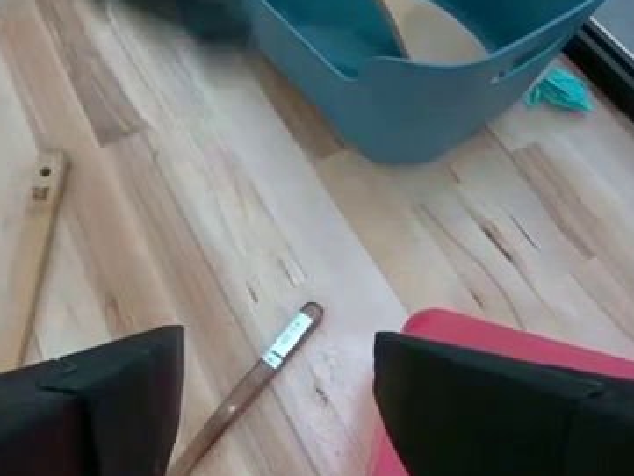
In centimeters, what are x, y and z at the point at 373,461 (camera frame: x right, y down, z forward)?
(3.1, 12.8, 33.0)

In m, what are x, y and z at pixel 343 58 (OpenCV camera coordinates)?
(0.019, -0.145, 0.475)

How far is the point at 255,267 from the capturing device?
378 millimetres

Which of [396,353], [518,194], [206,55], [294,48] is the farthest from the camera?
[206,55]

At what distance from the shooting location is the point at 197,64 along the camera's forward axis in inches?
17.93

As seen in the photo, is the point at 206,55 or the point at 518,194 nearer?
the point at 518,194

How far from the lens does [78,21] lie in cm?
46.8

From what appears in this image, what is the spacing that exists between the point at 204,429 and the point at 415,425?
0.251m

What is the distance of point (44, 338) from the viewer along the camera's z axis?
0.342 metres

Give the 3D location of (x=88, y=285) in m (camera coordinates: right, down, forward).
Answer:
(-0.151, 0.031, 0.361)

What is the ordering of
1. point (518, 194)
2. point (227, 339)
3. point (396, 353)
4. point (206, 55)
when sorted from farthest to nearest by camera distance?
point (206, 55) > point (518, 194) > point (227, 339) > point (396, 353)

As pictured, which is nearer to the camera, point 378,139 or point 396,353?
point 396,353

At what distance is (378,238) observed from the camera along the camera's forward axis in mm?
396

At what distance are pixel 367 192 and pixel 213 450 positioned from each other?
0.203 metres

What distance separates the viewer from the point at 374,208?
1.335 feet

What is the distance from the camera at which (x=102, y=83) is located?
0.439 m

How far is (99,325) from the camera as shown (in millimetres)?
349

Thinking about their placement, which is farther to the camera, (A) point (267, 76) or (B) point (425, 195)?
(A) point (267, 76)

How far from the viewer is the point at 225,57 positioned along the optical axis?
1.510ft

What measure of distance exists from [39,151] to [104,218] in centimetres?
8.1

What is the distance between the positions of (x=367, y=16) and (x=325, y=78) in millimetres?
142

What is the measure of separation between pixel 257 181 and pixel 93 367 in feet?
1.131

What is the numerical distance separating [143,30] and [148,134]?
10.9cm
